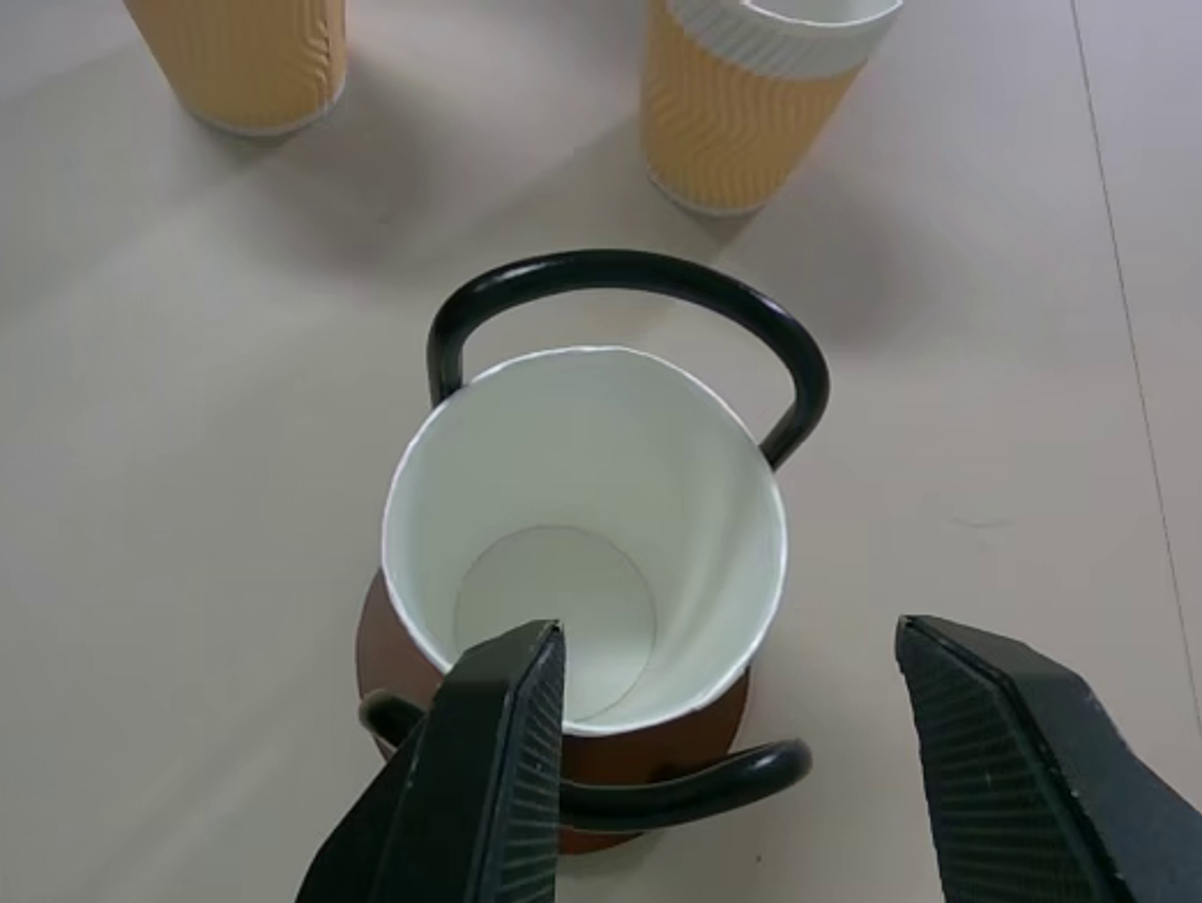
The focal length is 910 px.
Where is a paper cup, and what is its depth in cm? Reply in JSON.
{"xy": [256, 67], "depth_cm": 24.9}
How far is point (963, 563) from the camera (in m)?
0.271
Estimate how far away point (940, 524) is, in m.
0.273
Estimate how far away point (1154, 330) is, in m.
0.314
